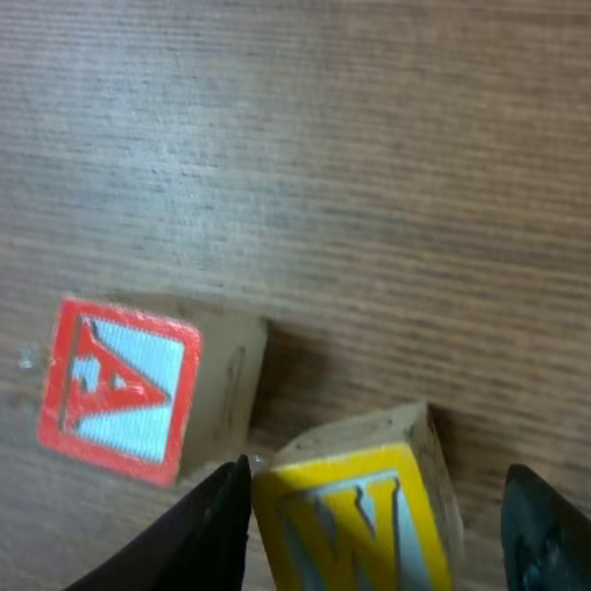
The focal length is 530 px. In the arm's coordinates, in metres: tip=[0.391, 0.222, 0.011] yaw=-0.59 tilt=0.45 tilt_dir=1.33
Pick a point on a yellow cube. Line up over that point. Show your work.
Yellow cube: at (353, 491)
Going straight down, the gripper lands at: (374, 489)
Gap right in the image ~ -0.002 m
Gap up in the image ~ 0.003 m
Image right, in the arm's axes = (cos(yaw), sin(yaw)) = (cos(-0.59), sin(-0.59)) = (0.831, -0.556)
Image up, in the arm's axes = (-sin(yaw), cos(yaw)) = (0.556, 0.831)
Move = gap right * image right + gap up * image up = -0.002 * (0.831, -0.556) + 0.003 * (0.556, 0.831) = (0.000, 0.004) m
New position = tip + move = (0.391, 0.222) + (0.000, 0.004) = (0.391, 0.226) m
Length of the move = sqrt(0.000**2 + 0.004**2) = 0.004 m
Lined up to begin with (within 0.02 m)? 0.004 < 0.02, so yes
